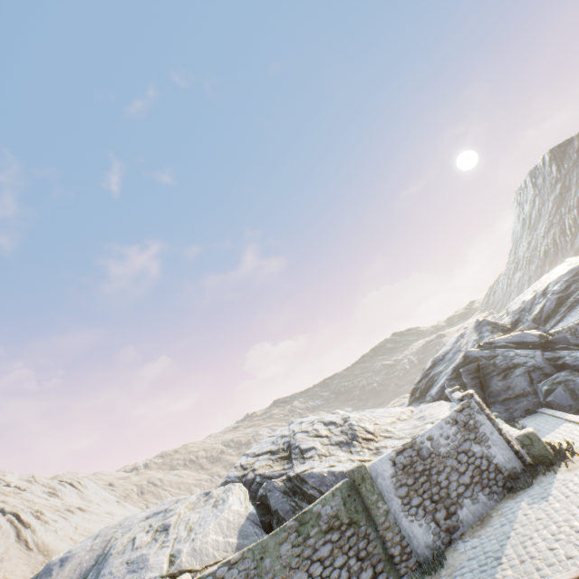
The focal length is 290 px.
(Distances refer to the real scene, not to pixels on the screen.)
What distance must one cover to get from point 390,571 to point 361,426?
10.4m

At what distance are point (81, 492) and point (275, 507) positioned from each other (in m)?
68.2

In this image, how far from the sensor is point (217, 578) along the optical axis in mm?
8245

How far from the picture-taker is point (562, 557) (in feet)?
21.5

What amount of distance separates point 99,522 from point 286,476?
39.2 meters

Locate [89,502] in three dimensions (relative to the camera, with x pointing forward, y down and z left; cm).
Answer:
(5403, 3990, 3737)

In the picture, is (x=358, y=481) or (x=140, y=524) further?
(x=140, y=524)

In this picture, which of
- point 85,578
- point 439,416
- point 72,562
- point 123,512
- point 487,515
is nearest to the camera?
point 487,515

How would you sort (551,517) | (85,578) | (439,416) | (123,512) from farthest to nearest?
(123,512), (439,416), (85,578), (551,517)

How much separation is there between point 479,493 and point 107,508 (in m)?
68.4

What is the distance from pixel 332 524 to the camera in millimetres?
9251

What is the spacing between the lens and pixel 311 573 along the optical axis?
8561 millimetres

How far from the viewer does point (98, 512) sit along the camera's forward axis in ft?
131

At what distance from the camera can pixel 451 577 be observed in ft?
25.9

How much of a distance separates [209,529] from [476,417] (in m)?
11.3

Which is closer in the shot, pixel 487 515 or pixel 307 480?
pixel 487 515

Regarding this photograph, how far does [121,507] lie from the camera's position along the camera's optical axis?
57435 millimetres

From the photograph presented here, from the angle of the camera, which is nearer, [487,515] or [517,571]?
[517,571]

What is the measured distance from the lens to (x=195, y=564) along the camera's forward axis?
31.9 feet

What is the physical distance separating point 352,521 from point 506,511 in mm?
4984

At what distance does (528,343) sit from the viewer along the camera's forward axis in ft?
64.5

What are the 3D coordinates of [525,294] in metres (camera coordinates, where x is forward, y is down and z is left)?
(31.13, 0.67, -25.37)

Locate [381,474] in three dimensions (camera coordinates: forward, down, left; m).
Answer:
(10.19, 6.53, -3.25)
